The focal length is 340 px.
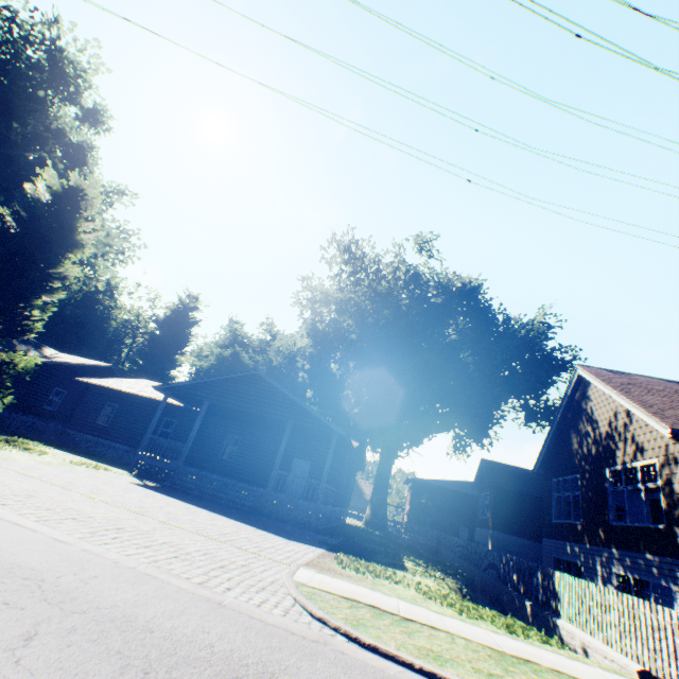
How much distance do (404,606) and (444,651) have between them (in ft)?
6.46

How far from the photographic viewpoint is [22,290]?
613 inches

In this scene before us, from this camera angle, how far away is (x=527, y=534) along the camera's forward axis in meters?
26.2

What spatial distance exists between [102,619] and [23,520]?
135 inches

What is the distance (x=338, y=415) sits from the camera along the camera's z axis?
3050 cm

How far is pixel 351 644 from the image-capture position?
417 cm

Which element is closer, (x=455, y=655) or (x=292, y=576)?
(x=455, y=655)

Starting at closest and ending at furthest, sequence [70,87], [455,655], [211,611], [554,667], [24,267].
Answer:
[211,611] → [455,655] → [554,667] → [24,267] → [70,87]

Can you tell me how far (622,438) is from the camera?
13.1m

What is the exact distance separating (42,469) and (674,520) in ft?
63.7

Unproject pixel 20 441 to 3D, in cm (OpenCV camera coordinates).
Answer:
(-1592, 511, 1695)

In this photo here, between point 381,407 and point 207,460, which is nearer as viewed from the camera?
point 207,460

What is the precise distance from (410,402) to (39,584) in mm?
33451

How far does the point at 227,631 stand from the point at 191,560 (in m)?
2.42

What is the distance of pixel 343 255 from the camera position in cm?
3606

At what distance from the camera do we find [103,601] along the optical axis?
3.47 meters

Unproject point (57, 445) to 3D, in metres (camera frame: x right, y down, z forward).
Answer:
(-18.66, 6.99, 22.48)

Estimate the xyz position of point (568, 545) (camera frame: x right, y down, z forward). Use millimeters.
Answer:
(10386, 9374, 15422)

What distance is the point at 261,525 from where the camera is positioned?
12.3 m

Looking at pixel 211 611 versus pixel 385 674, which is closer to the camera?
pixel 385 674

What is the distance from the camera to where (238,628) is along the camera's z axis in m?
3.72

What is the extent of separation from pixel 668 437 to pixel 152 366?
5247 cm

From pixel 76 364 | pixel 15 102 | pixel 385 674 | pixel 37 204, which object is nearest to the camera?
pixel 385 674
